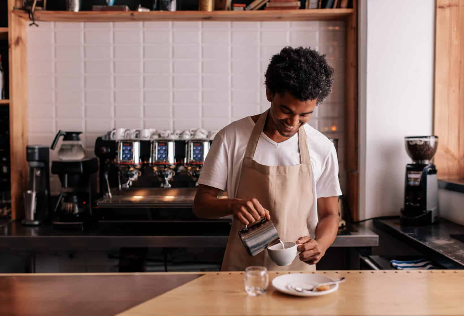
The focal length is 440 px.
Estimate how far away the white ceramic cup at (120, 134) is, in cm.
290.8
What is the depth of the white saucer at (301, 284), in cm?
140.6
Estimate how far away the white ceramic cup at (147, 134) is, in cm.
289.5
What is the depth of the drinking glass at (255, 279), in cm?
130.2
